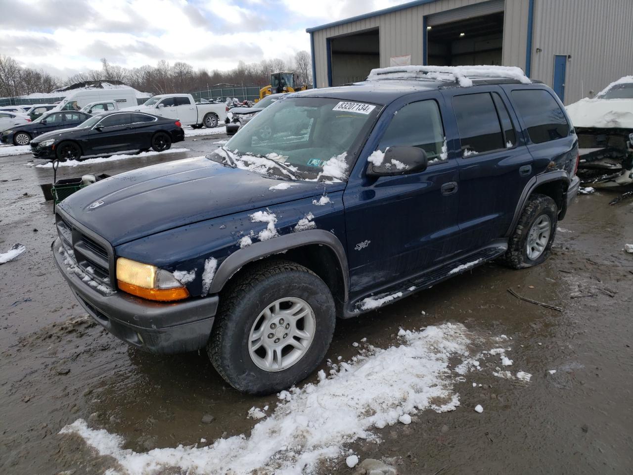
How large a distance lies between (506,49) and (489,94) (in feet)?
41.9

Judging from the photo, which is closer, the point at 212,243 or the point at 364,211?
the point at 212,243

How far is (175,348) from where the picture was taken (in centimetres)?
240

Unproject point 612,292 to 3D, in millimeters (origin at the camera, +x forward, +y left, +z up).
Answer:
(4074, -2689, -496)

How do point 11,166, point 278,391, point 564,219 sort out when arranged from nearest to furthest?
point 278,391 < point 564,219 < point 11,166

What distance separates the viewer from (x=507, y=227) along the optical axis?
412cm

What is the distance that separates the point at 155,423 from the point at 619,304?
3778 mm

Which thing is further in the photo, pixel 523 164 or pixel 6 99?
pixel 6 99

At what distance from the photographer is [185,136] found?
20.5 metres

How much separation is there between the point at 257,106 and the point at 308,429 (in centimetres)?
1753

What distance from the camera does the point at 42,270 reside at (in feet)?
16.7

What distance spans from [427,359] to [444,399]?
40cm

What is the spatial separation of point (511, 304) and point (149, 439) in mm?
3074

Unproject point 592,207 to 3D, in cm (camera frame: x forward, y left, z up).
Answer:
(701, -431, 48)

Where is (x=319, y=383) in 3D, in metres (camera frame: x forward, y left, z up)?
(2.91, -0.02, -0.95)

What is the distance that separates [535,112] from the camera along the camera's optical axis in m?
4.25

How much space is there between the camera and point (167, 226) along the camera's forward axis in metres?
2.42

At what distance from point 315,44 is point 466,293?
62.8 ft

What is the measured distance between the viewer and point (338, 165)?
299cm

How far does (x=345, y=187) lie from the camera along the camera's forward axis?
2889 millimetres

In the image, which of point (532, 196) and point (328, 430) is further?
point (532, 196)

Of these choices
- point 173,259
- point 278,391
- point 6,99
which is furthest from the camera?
point 6,99

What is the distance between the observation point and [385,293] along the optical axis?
3260 millimetres
